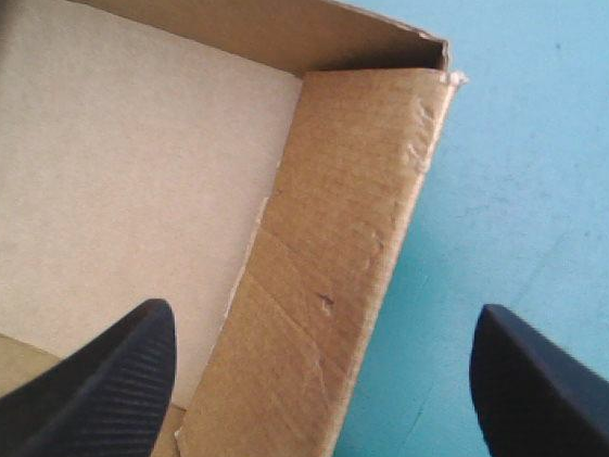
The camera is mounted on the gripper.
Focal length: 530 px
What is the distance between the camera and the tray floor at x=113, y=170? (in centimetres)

27.4 cm

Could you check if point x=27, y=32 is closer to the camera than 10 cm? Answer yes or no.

No

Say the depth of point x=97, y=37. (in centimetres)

26.9 cm

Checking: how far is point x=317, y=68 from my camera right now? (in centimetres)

22.8 cm

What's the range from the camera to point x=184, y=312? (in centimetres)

27.5 cm

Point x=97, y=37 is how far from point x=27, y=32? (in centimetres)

3.7 cm

